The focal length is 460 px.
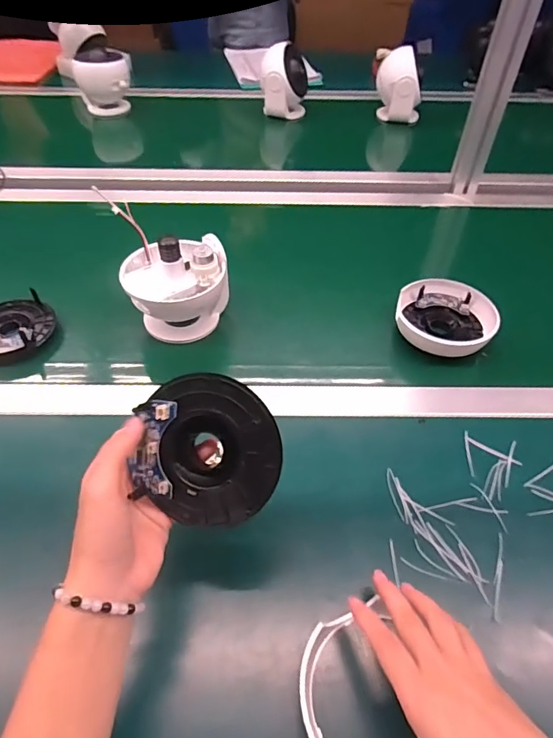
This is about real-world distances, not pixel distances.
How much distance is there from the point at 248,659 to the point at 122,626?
116 mm

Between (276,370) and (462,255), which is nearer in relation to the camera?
(276,370)

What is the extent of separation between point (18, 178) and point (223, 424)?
0.771 metres

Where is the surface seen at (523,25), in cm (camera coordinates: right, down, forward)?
(34.2, -47.6, 63.8)

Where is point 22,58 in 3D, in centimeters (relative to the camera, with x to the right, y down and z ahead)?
(-72.1, -87.9, 130.6)

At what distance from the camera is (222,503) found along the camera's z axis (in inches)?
11.95

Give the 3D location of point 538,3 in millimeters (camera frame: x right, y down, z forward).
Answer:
(351, -489, 618)

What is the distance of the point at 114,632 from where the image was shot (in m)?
0.262

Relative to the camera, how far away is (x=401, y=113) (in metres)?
1.022

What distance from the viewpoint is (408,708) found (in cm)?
26.7

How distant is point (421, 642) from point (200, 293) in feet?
1.261

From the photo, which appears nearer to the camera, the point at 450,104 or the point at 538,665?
the point at 538,665

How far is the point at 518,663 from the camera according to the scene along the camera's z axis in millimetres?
339

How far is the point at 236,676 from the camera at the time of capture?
1.071ft

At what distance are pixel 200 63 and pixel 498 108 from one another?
106.5cm

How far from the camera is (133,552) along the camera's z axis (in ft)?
0.902

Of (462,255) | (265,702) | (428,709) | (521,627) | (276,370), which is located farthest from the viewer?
(462,255)

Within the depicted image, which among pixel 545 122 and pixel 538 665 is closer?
pixel 538 665

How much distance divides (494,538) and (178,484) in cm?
27.9

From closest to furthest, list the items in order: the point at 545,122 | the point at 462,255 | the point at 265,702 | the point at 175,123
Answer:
the point at 265,702, the point at 462,255, the point at 545,122, the point at 175,123

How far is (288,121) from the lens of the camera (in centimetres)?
107.4

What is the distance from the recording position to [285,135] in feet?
3.585

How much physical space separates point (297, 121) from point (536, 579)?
3.445ft
